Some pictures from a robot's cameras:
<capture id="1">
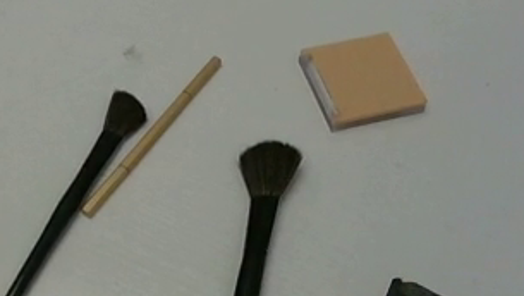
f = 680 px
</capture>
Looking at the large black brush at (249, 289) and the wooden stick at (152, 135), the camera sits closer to the large black brush.
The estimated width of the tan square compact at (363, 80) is 3 inches.
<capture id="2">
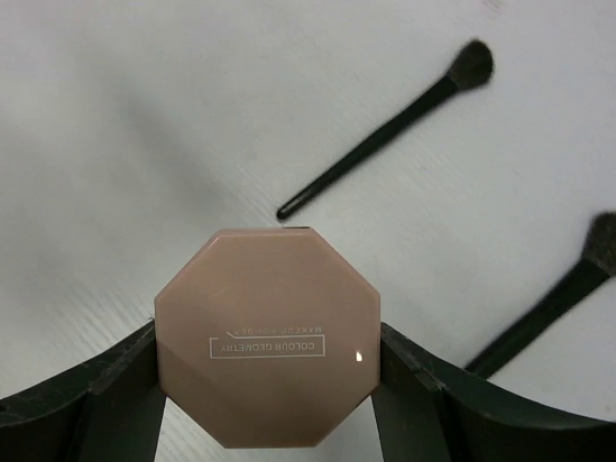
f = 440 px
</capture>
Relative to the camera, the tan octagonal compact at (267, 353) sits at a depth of 5 inches.
